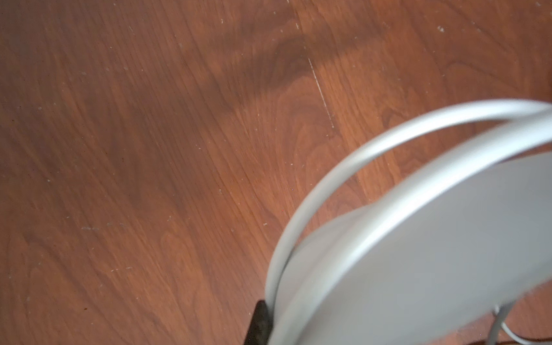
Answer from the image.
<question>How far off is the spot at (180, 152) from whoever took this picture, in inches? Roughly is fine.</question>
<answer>Roughly 7 in.</answer>
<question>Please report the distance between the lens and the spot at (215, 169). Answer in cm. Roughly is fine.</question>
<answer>Roughly 17 cm.</answer>
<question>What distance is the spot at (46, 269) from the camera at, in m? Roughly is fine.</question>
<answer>Roughly 0.17 m.</answer>
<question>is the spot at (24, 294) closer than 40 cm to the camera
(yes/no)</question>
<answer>Yes.</answer>
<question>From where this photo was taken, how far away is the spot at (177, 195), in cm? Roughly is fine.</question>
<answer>Roughly 17 cm.</answer>
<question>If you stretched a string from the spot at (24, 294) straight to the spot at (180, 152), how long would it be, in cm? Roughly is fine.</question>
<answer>Roughly 16 cm.</answer>
